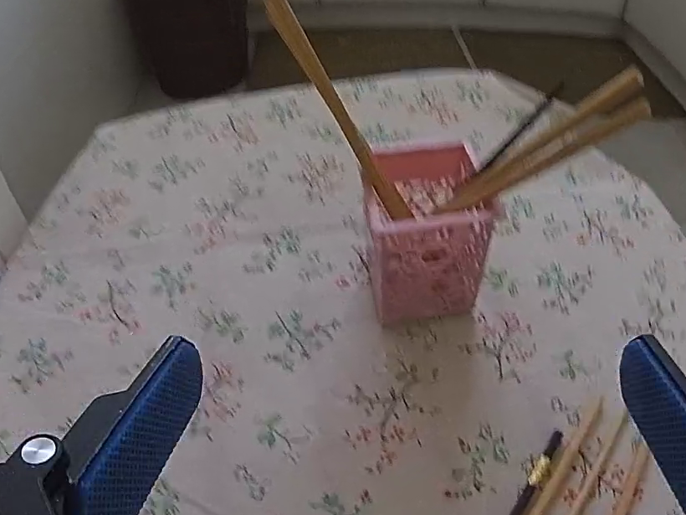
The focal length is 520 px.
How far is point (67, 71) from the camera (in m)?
0.68
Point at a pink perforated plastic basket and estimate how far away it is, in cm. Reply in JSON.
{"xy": [425, 265], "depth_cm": 31.6}
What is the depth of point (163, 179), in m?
0.44
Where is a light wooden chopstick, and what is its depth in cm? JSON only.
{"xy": [281, 16], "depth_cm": 26.3}
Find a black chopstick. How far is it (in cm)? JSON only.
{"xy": [537, 477], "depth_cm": 27.2}
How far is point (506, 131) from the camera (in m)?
0.53
